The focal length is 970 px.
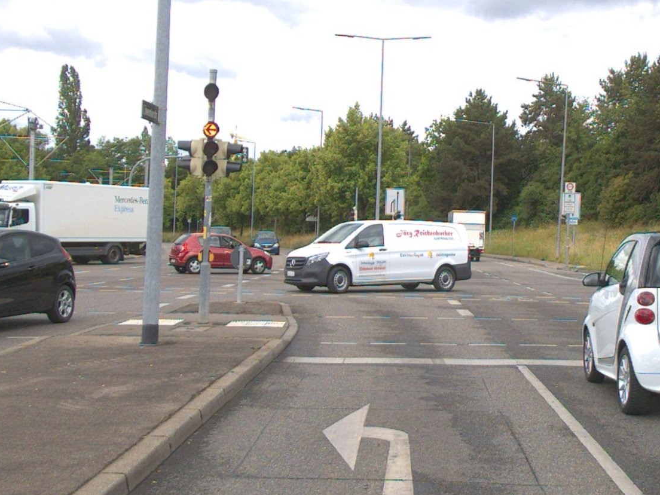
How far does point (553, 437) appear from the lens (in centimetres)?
715

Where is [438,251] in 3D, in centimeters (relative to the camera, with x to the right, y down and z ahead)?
(299, 12, 2652)

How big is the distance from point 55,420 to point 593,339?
220 inches

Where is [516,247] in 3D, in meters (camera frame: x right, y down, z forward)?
(15.22, 0.02, 77.79)

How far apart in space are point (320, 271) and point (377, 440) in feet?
59.2

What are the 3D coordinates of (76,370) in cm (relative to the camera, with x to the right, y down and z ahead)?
(-244, 114, 967)

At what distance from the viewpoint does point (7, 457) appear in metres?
6.05

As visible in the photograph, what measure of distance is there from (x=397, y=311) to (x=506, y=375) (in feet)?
27.6

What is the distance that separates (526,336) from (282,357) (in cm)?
426

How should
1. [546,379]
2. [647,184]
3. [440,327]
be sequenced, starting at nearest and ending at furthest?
[546,379] → [440,327] → [647,184]

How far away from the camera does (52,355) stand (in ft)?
35.4

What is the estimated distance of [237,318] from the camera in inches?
662

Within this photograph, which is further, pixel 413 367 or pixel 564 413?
pixel 413 367

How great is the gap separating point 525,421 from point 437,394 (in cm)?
142

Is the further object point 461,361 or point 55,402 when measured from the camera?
point 461,361

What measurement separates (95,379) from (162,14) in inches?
182

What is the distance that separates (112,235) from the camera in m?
46.7

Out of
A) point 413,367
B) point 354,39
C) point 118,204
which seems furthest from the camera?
point 354,39

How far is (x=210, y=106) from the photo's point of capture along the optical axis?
50.9 ft

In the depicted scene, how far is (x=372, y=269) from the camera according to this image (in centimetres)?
2547

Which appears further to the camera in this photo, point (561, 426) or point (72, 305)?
point (72, 305)

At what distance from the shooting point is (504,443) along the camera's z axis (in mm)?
7043

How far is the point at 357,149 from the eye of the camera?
230 feet
